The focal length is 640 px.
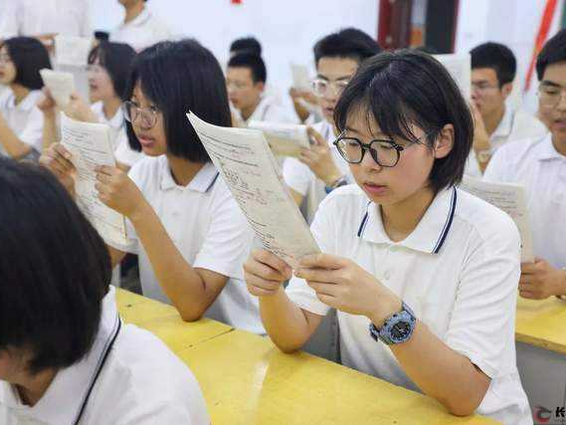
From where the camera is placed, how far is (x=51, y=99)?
124 inches

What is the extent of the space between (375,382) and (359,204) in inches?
15.1

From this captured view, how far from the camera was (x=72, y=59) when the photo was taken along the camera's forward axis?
3549 millimetres

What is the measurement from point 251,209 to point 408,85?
39 cm

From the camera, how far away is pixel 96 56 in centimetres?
314

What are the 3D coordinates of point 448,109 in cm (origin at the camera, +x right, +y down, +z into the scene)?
(31, -19, 117)

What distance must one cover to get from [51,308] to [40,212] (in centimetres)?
10

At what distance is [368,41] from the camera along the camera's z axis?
2473 millimetres

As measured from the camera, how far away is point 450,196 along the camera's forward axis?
126 centimetres

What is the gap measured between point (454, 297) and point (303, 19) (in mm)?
5734

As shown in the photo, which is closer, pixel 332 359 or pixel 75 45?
pixel 332 359

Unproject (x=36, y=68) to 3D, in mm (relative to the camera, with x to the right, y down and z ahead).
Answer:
(-1490, -871, 3877)

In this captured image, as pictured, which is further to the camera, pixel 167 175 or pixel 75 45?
pixel 75 45

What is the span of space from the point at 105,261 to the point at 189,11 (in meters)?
6.43

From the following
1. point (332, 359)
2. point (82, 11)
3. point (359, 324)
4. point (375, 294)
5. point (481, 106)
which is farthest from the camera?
point (82, 11)

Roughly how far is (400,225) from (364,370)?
35cm

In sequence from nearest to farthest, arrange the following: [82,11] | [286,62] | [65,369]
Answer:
1. [65,369]
2. [82,11]
3. [286,62]

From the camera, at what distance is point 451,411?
1.13m

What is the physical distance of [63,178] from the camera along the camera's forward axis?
1.71 m

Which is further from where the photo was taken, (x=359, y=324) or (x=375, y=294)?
(x=359, y=324)

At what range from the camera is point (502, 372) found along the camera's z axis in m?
1.18

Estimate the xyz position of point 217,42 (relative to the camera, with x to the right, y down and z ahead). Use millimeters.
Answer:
(-700, -1815, 6811)

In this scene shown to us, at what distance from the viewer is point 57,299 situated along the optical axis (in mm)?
684
